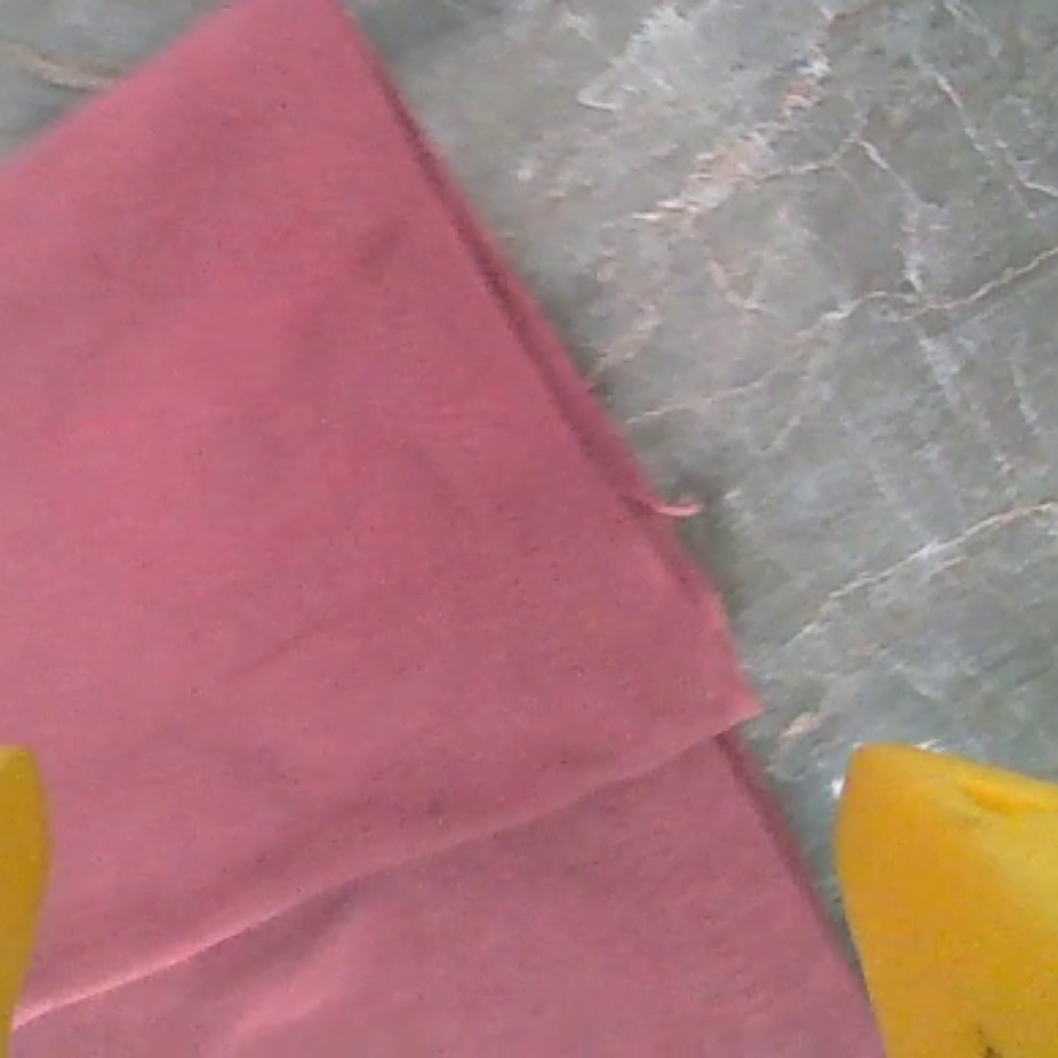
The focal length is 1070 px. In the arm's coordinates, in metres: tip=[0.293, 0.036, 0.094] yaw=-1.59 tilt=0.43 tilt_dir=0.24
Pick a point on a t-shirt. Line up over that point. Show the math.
T-shirt: at (156, 568)
Where the gripper would land: (500, 593)
Offset right in the picture ≈ -0.057 m
Offset up in the picture ≈ 0.003 m
Picture right, in the arm's axes = (cos(yaw), sin(yaw)) = (cos(-1.59), sin(-1.59)) = (-0.019, -1.000)
Picture up, in the arm's axes = (-sin(yaw), cos(yaw)) = (1.000, -0.019)
Move = offset right × picture right + offset up × picture up = -0.057 × (-0.019, -1.000) + 0.003 × (1.000, -0.019) = (0.004, 0.057) m
Goal = tip + move = (0.293, 0.036) + (0.004, 0.057) = (0.297, 0.093) m
Distance to move = √(0.004² + 0.057²) = 0.057 m
Lined up already (within 0.02 m)? 0.057 ≥ 0.02, so no
